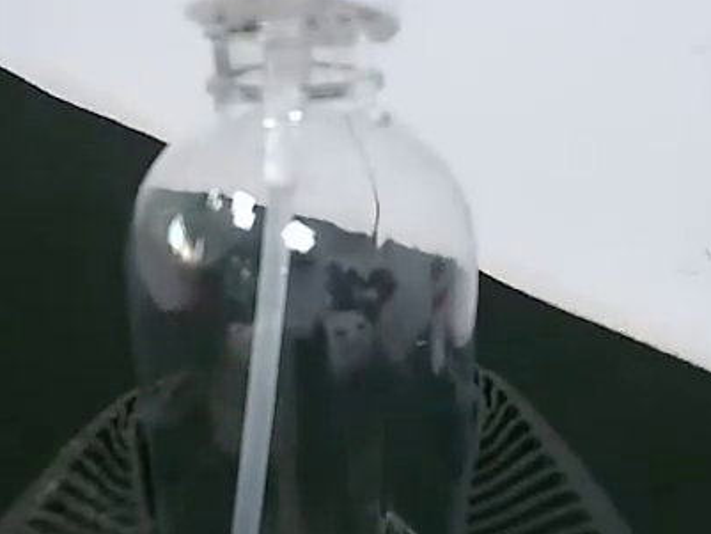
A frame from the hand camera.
how far is the spot at pixel column 568, row 256 from the spot at pixel column 55, row 18 in real life
Answer: 23 cm
Report the depth value at the spot at pixel column 676, row 256.
Answer: 25 cm
Depth of the spot at pixel column 483, row 78 from the viewer?
Answer: 26 cm
Which sits further from the lens, the spot at pixel column 55, row 18 or the spot at pixel column 655, row 243?
Answer: the spot at pixel column 55, row 18
distance camera the spot at pixel column 52, row 77
Answer: 34 cm
The spot at pixel column 568, row 256 is how far from the camera?
Answer: 27 cm
how far away is the spot at pixel column 648, row 263 from the camera in this shot
Answer: 26 cm
